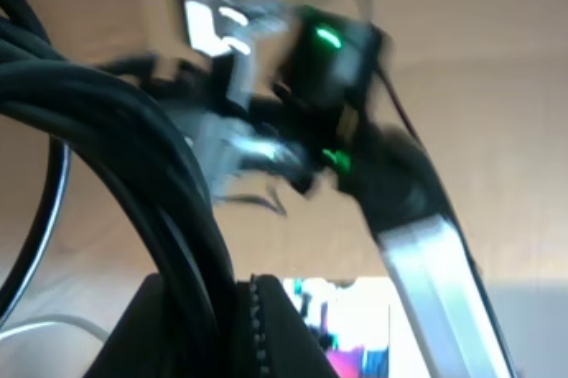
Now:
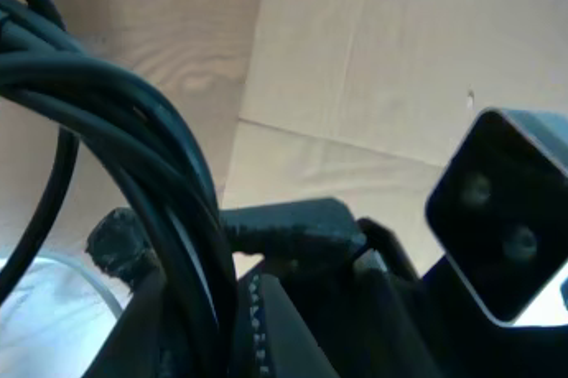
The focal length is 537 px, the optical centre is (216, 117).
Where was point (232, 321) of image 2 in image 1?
on the gripper
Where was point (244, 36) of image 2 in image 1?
[131, 2]
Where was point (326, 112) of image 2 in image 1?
hidden
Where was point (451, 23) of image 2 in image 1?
out of view
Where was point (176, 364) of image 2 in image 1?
on the gripper
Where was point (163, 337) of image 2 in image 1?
on the gripper
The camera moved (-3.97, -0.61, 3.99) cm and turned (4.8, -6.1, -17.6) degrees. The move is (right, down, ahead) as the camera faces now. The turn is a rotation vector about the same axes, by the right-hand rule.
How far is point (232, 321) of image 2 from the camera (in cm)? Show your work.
Match in image 1: it moves with the camera, so can't triangulate
Depth by eye ≈ 7.9 cm
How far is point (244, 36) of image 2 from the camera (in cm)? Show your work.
Match in image 1: (131, 2)
Lens distortion: small
With the camera's turn undone = (131, 2) rotated by (-4.8, 6.1, 17.6) degrees = (220, 37)
Parallax in x = 220 − 244 = -24 px
Pixels from centre = 220 − 216 = 4 px
Depth = (focal length × move right − pixels from centre × move ahead) / parallax = (537 × (-3.97) − 4 × 3.99) / (-24) = (-2131.89 − 15.96) / (-24) = -2147.85 / (-24) = 89.5 cm
